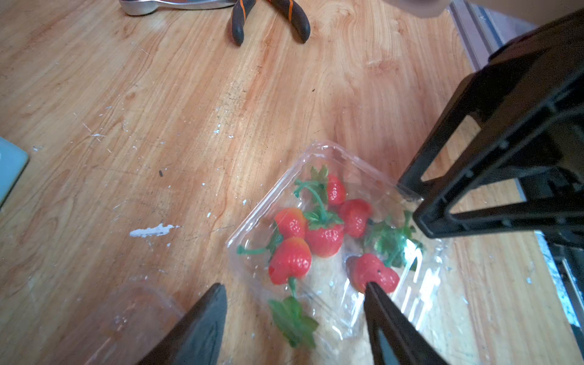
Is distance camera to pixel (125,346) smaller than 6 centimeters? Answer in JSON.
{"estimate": false}

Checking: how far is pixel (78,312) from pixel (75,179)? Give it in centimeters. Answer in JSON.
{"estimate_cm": 9.2}

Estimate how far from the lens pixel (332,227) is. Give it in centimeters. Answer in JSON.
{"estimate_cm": 14.2}

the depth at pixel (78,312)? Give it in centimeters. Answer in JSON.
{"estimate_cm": 12.2}

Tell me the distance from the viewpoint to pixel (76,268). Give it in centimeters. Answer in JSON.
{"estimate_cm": 13.2}

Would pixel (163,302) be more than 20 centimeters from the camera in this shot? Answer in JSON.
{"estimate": false}

